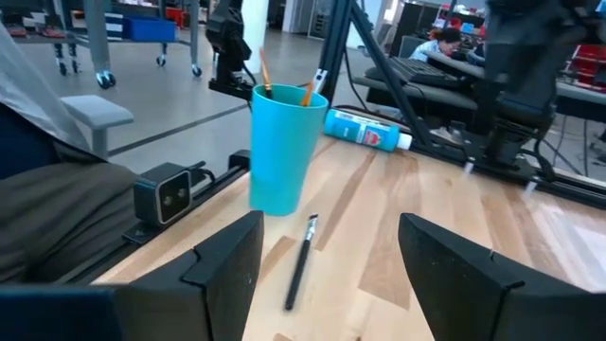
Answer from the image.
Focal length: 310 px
- the cup located at 283,147 depth from viewpoint: 30.1 cm
- distance between the cup located at 283,147 and pixel 196,144: 210.7 cm
- pixel 132,146 / pixel 365,113 distance: 184.8 cm
- sensor-to-pixel 196,144 distance: 225.7 cm
